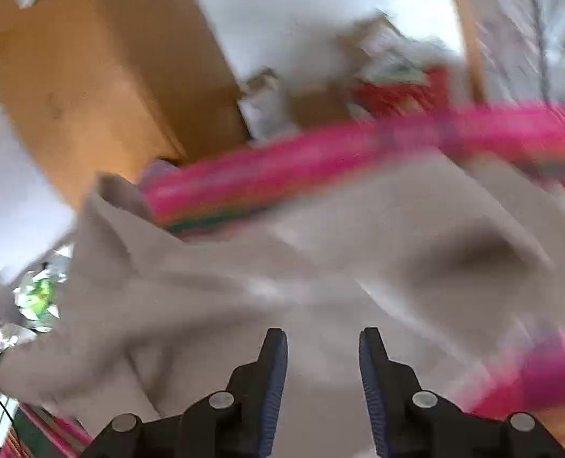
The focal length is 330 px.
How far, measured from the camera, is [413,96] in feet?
3.124

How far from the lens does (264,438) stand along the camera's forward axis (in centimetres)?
6.9

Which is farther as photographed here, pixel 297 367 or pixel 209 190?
pixel 209 190

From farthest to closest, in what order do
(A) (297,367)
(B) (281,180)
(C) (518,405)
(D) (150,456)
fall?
(B) (281,180)
(A) (297,367)
(C) (518,405)
(D) (150,456)

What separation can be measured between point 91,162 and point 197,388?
118.0cm

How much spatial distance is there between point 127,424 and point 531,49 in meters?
1.804

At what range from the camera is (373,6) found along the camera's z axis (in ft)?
3.260

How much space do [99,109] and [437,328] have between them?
1.130 m

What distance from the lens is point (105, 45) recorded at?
0.765 metres

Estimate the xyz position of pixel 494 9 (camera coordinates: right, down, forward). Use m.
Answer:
(0.895, -1.023, 0.998)

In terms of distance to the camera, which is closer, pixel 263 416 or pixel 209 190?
pixel 263 416

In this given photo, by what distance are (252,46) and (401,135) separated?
1.115 m

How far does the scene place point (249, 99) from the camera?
1290 mm

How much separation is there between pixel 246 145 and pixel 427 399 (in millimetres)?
1388

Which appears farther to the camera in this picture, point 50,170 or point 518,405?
point 50,170

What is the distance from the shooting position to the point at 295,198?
37.2 cm

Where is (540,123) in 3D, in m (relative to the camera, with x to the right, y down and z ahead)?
(0.308, -0.138, 0.296)

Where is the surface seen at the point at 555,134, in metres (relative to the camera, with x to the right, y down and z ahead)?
(0.308, -0.118, 0.271)

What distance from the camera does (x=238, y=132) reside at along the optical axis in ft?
4.376

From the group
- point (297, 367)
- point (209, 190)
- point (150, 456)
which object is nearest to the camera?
point (150, 456)

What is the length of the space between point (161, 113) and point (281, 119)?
526mm

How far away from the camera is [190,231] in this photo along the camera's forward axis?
421 millimetres

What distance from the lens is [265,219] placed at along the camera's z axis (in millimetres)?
366
